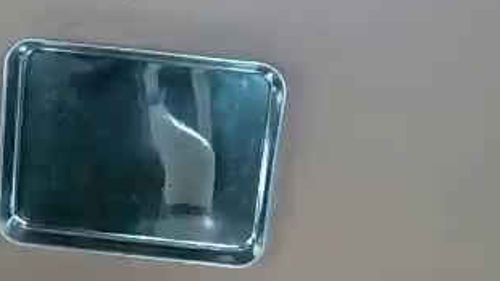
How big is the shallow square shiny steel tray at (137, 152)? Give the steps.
Physical size ≈ 26.8 cm
Edges: (1, 138), (274, 167)
Size in the image = √((274 − 1)² + (167 − 138)²) = 275 px
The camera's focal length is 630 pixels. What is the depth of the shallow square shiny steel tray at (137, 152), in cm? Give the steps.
Depth = focal length × physical size ÷ size in the image = 630 × 26.8 ÷ 275 = 61.4 cm
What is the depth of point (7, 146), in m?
0.610
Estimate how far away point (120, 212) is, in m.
0.621
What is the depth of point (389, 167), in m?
0.612
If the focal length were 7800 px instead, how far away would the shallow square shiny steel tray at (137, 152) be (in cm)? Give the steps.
Depth = focal length × physical size ÷ size in the image = 7800 × 26.8 ÷ 275 = 760.1 cm
